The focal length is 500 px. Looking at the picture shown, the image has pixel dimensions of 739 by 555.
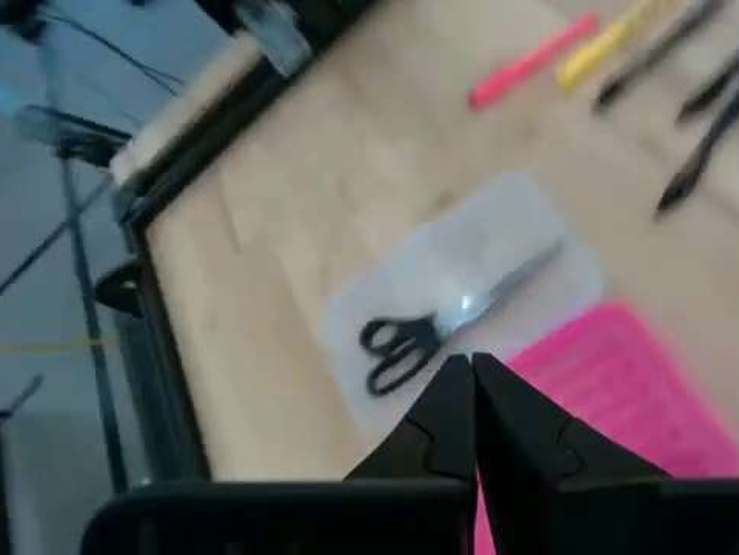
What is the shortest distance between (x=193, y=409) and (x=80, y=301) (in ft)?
6.780

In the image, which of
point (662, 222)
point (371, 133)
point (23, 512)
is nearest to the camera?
point (662, 222)

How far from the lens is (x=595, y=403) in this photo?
334 millimetres

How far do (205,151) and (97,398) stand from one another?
5.499 feet

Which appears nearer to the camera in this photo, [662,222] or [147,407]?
[662,222]

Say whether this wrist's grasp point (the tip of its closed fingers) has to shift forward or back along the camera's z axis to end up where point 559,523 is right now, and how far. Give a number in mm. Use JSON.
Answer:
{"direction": "back", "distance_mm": 53}

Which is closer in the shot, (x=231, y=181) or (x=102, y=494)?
(x=231, y=181)

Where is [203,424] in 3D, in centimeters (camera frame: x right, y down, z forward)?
(-16.7, 15.0, 52.5)

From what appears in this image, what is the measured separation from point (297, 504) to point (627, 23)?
510mm

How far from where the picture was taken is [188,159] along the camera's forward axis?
678 mm

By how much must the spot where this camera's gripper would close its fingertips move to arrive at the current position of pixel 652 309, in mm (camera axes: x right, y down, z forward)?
(180, 2, 228)

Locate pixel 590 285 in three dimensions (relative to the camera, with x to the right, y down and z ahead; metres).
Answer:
(0.168, 0.006, 0.364)

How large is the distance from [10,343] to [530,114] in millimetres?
2771

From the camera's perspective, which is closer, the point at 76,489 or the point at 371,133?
the point at 371,133

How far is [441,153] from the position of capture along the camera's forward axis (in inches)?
19.06

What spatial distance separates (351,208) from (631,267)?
10.91 inches

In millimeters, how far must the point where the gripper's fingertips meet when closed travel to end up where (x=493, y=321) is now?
299

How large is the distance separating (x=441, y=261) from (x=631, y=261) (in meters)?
0.157

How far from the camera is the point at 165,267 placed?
0.649 m

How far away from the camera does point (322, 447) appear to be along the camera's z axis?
1.447 ft

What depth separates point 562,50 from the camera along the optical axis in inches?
17.68

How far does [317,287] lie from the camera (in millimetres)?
507

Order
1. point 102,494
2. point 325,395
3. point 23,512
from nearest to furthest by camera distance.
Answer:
1. point 325,395
2. point 102,494
3. point 23,512

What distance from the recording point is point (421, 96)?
20.62 inches

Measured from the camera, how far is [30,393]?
2.247 m

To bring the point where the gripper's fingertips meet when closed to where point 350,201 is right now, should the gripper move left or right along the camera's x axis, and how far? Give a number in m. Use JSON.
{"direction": "left", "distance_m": 0.040}

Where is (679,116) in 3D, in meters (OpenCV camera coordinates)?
(0.245, -0.128, 0.370)
